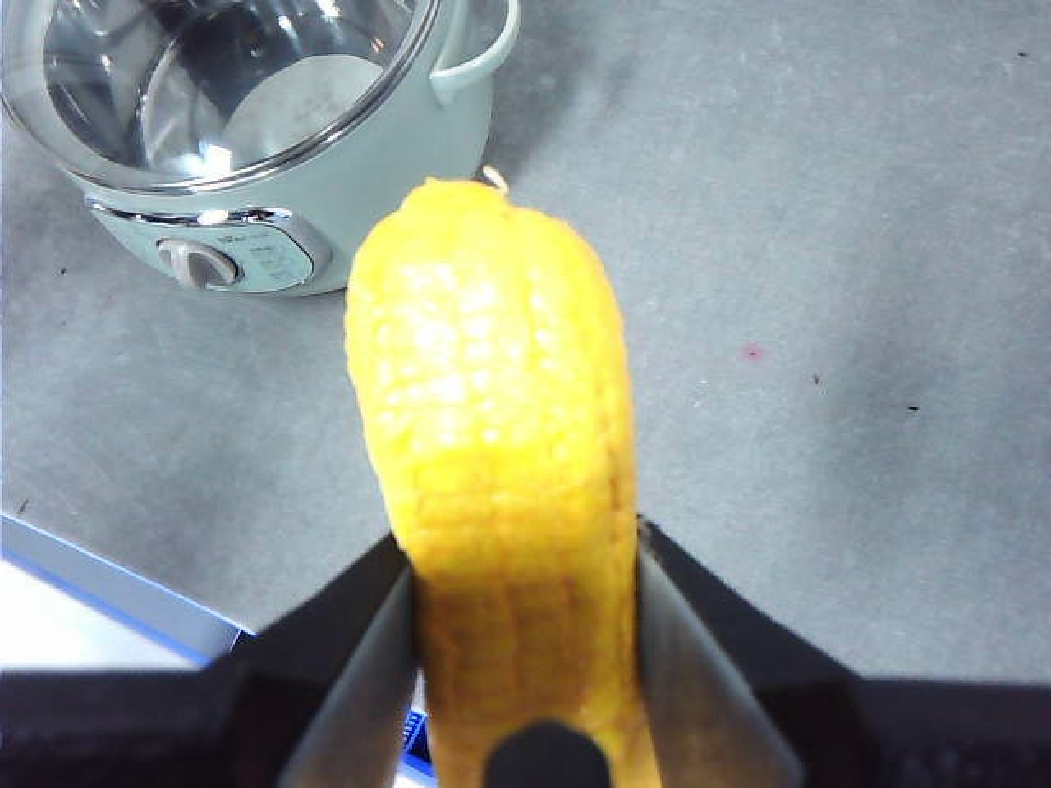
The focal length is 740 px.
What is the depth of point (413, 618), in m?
0.109
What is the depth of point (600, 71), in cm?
49.7
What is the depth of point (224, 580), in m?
0.431
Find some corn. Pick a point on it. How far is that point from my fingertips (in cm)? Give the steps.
Where the fingertips would meet: pixel (537, 534), depth ≈ 13.4 cm
Corn: pixel (486, 361), depth ≈ 9.9 cm
Forward = object depth − fingertip depth = 9.9 − 13.4 = -3.5 cm
Right of the fingertips ≈ -0.7 cm
Down from the fingertips ≈ -3.0 cm
Total distance = √(forward² + right² + down²) = √((-3.5)² + (-0.7)² + (-3.0)²) = 4.7 cm
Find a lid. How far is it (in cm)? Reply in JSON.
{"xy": [148, 94], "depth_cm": 47.5}
